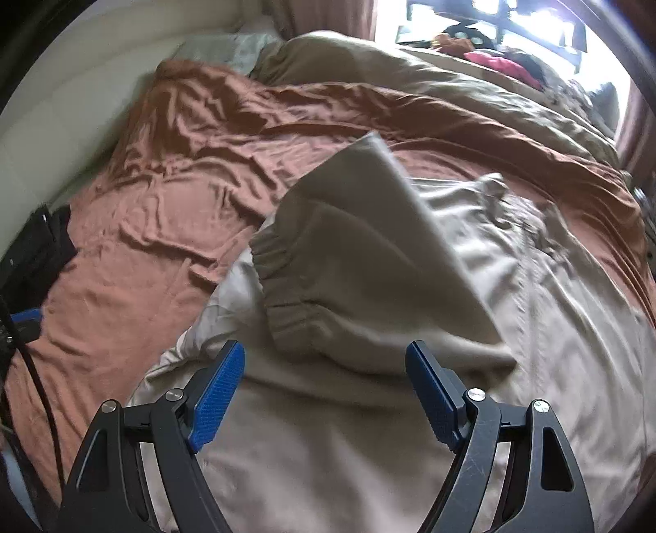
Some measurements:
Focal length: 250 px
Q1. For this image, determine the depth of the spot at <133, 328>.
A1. 24 cm.

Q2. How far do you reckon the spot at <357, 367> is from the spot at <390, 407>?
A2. 5 cm.

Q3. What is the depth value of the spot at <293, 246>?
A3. 24 cm.

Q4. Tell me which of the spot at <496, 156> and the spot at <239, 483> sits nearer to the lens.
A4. The spot at <239, 483>.

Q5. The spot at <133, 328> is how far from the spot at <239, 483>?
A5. 22 cm.

